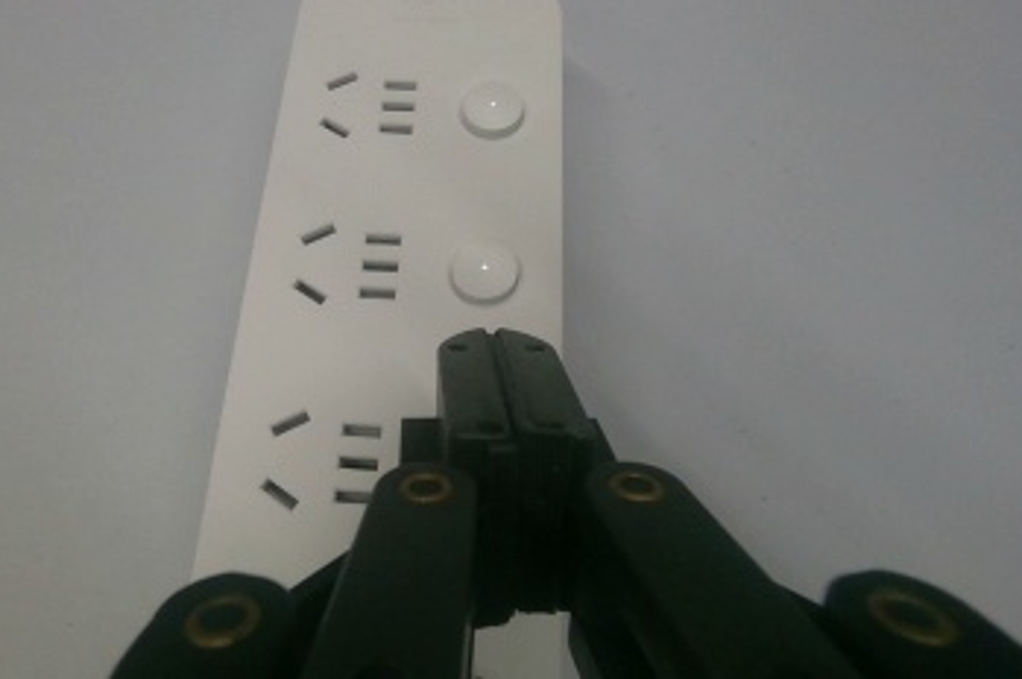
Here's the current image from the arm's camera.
A gripper closing on the round white button located at (493, 106) needs an opening of about 1.3 cm.
The camera depth at the power strip is 13.2 cm.
In this image, the depth of the round white button located at (493, 106) is roughly 14.2 cm.
